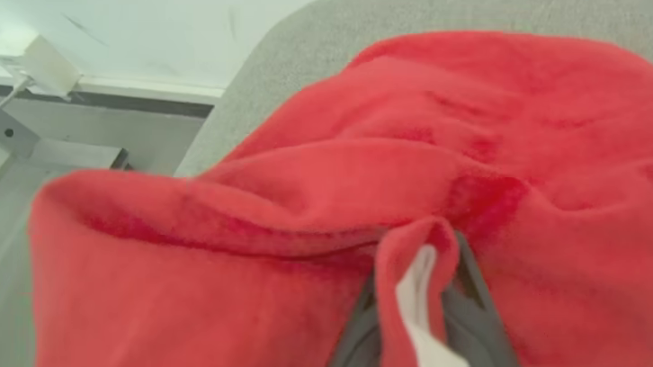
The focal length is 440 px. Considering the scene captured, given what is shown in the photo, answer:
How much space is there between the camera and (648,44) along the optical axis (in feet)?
0.573

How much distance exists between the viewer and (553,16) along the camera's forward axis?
203 mm

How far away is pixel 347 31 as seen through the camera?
23.8cm

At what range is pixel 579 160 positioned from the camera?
107 millimetres

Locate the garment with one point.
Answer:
(488, 141)

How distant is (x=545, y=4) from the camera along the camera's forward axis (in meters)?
0.211

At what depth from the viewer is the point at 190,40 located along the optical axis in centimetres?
60.8

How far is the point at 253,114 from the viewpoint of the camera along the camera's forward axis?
212 mm
